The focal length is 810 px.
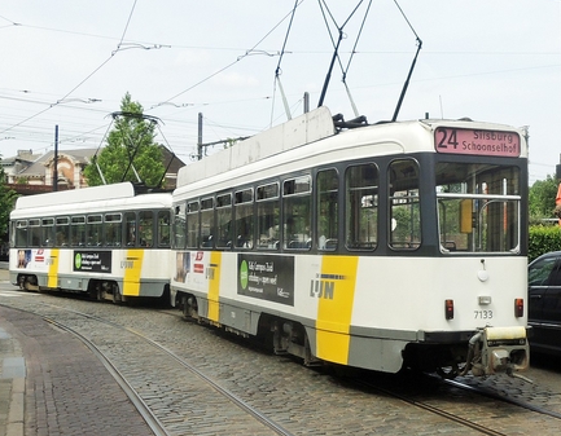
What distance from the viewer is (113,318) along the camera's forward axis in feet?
58.4

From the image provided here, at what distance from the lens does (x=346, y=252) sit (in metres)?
8.86

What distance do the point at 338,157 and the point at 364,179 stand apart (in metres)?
0.51

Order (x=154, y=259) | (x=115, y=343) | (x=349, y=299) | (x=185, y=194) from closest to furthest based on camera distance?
1. (x=349, y=299)
2. (x=115, y=343)
3. (x=185, y=194)
4. (x=154, y=259)

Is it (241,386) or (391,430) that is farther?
(241,386)

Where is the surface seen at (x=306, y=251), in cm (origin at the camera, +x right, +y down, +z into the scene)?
(31, 40, 980)

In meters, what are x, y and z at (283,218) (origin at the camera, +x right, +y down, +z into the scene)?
(0.03, 0.00, 10.64)

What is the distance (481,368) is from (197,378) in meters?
3.66

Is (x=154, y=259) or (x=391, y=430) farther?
(x=154, y=259)

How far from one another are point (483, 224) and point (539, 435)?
2.25m

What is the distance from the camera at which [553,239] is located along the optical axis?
67.9 ft

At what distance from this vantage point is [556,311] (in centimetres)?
1036

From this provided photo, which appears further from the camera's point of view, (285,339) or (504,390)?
(285,339)

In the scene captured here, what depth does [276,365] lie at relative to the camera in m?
11.0

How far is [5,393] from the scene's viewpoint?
8868mm

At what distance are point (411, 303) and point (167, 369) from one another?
4.00m

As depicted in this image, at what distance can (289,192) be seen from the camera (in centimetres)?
1038

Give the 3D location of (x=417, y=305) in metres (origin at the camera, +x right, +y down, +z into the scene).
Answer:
(1.35, 0.86, 8.03)

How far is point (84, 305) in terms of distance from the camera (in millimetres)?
21714

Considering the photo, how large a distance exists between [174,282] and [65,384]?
7.53 metres

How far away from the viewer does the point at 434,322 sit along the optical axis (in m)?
7.99

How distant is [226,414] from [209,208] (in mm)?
6798

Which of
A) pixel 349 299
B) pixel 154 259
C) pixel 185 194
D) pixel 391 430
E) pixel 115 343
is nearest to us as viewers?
pixel 391 430
